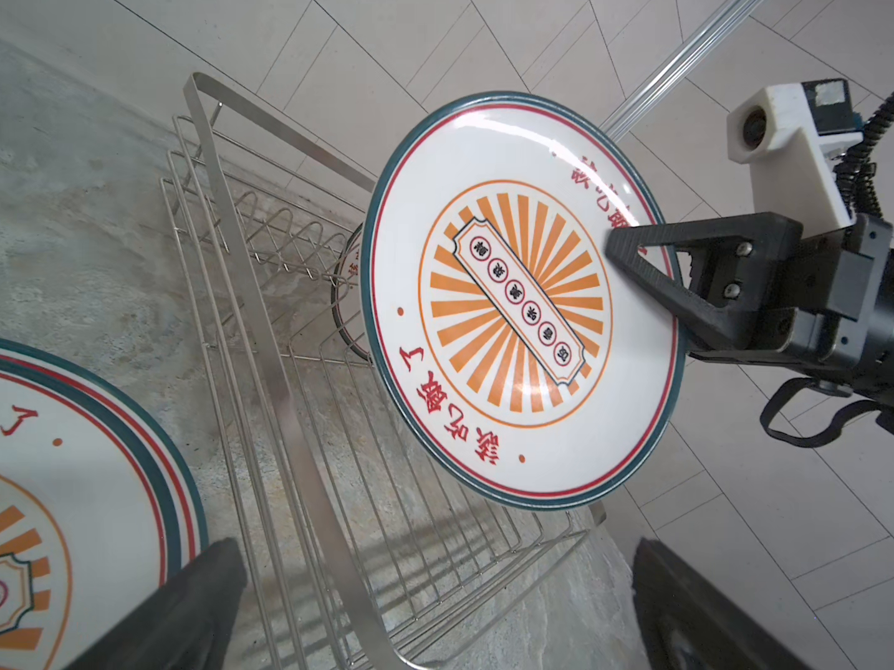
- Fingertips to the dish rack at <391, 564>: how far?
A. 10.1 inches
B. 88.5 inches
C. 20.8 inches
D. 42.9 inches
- A
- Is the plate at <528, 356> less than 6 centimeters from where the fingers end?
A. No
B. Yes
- A
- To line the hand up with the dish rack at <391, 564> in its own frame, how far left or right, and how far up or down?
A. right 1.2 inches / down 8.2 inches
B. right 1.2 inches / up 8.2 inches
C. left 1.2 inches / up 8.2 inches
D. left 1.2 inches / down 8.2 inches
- D
